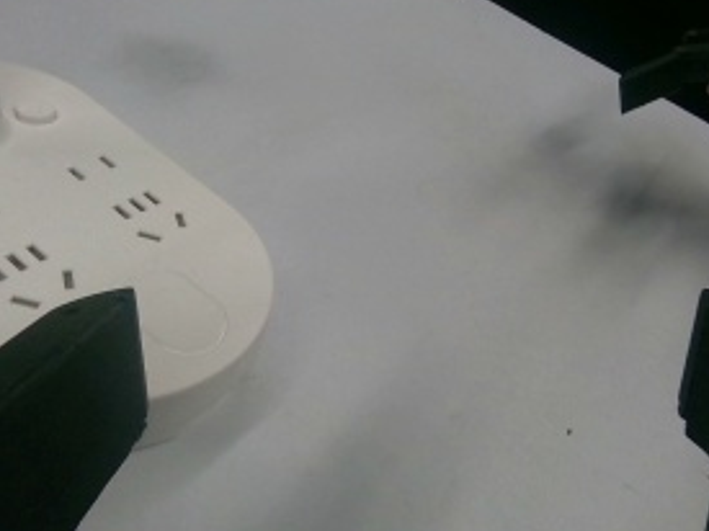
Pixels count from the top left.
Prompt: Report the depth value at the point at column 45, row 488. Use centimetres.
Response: Approx. 6.5 centimetres.

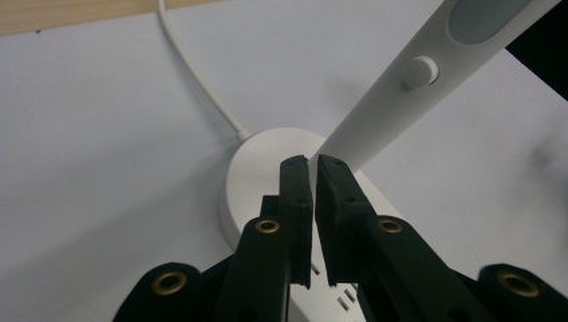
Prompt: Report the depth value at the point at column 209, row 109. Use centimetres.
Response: Approx. 22.7 centimetres.

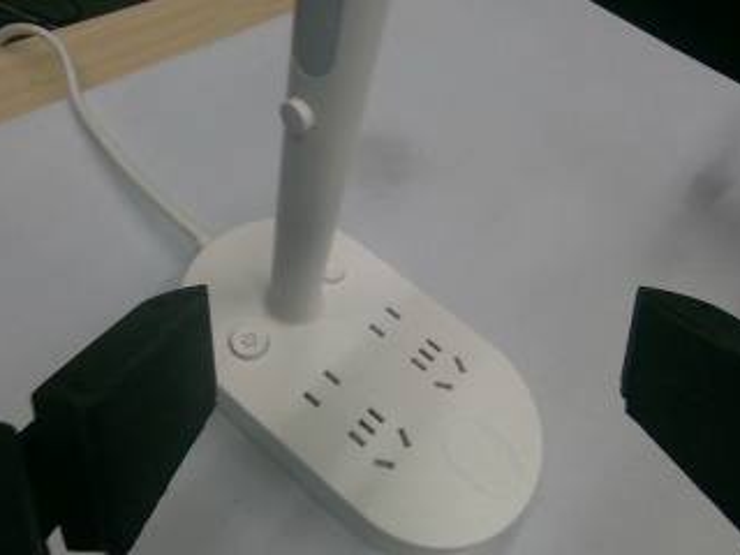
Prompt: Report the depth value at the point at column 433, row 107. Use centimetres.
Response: Approx. 37.8 centimetres.

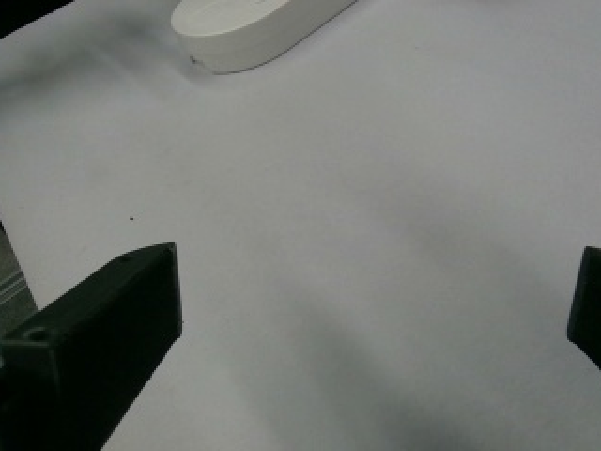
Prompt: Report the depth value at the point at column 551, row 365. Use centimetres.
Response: Approx. 12.5 centimetres.

